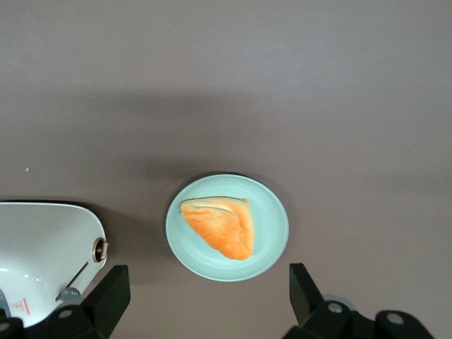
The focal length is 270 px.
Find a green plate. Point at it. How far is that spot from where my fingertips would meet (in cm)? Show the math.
Where the fingertips would meet: pixel (212, 263), depth ≈ 15.5 cm
Green plate: pixel (200, 258), depth ≈ 48.1 cm
Forward = object depth - fingertip depth = 48.1 - 15.5 = 32.6 cm
Right of the fingertips ≈ -4.1 cm
Down from the fingertips ≈ 10.3 cm
Straight-line distance = sqrt(forward^2 + right^2 + down^2) = sqrt(32.6^2 + (-4.1)^2 + 10.3^2) = 34.4 cm
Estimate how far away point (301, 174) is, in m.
0.439
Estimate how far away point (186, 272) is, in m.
0.503
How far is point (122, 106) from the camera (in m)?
0.411
